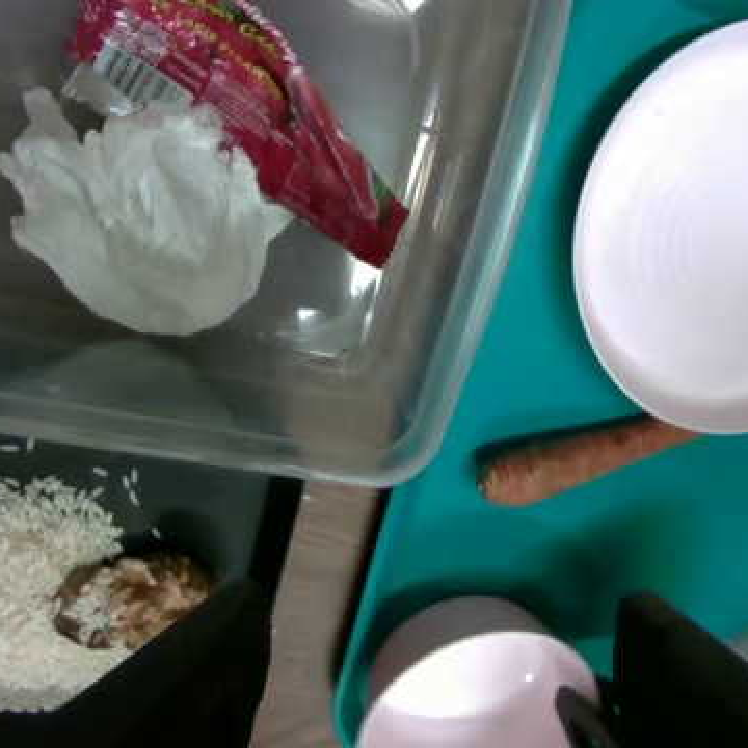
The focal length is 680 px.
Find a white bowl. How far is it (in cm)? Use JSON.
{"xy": [472, 665], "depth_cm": 35.6}
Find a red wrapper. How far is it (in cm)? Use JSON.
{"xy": [177, 50], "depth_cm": 23.9}
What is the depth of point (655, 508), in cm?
36.1
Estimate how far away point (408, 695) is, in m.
0.352
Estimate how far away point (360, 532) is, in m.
0.331
